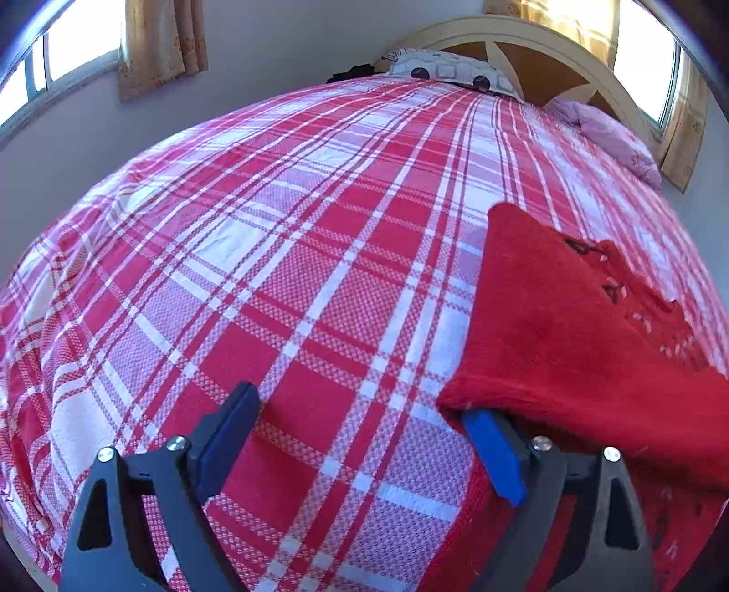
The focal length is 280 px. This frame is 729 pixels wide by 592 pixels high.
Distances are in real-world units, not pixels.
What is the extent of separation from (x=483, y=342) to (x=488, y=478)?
6.1cm

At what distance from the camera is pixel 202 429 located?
2.91 inches

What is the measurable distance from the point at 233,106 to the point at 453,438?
1580mm

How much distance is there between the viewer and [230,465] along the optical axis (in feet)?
0.252

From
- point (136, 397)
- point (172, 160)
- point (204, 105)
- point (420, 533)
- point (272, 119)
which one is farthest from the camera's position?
point (204, 105)

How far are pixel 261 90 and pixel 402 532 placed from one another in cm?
174.5

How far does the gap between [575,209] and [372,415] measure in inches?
13.30

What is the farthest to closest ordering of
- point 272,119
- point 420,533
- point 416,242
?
point 272,119 > point 416,242 > point 420,533

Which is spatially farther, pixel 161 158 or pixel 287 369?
pixel 161 158

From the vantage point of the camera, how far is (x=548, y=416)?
0.276ft

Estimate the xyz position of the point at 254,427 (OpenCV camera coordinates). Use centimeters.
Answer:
(-4.3, 5.0, 10.6)

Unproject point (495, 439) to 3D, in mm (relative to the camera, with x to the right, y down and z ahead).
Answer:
(46, 42, 76)

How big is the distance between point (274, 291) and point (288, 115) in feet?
1.220

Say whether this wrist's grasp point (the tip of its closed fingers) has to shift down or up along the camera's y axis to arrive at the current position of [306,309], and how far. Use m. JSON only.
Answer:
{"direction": "up", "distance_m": 0.035}

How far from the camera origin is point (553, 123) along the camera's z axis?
683 mm

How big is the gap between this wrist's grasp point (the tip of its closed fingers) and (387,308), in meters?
0.044

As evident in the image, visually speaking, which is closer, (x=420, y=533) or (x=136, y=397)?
(x=420, y=533)

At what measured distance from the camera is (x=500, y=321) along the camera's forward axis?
0.121 m

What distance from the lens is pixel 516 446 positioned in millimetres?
68

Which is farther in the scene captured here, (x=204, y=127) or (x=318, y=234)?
(x=204, y=127)

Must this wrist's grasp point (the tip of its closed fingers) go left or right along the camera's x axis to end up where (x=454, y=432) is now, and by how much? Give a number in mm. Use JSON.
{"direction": "right", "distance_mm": 42}

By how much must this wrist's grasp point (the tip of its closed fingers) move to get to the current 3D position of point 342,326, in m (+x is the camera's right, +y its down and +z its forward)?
(-0.007, -0.027, 0.009)

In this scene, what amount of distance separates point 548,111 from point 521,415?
1.615 metres

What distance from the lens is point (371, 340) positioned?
0.135m

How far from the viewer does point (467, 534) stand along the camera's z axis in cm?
7.7

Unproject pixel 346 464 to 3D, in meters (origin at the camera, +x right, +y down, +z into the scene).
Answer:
(-0.004, 0.061, 0.099)

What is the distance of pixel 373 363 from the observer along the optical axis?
0.128m
